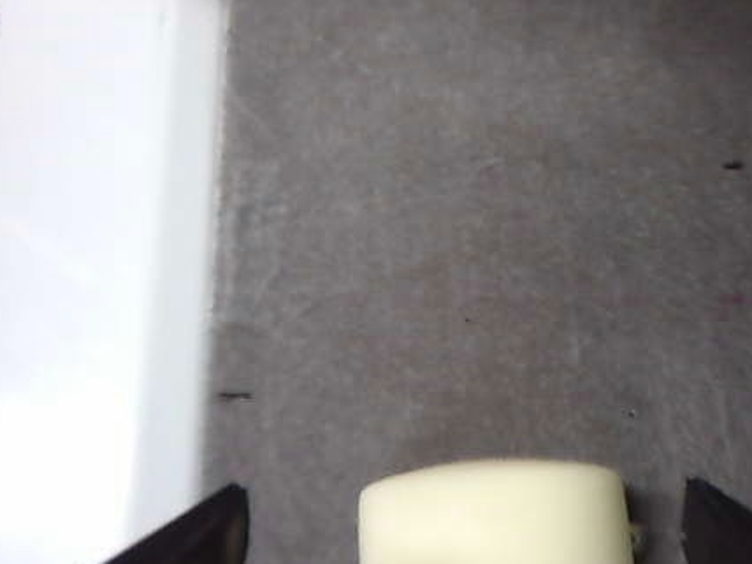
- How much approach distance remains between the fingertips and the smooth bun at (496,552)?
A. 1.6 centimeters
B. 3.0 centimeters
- B.
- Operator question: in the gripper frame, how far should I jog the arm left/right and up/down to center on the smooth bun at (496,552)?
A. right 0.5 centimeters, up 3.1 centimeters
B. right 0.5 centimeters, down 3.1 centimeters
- B.
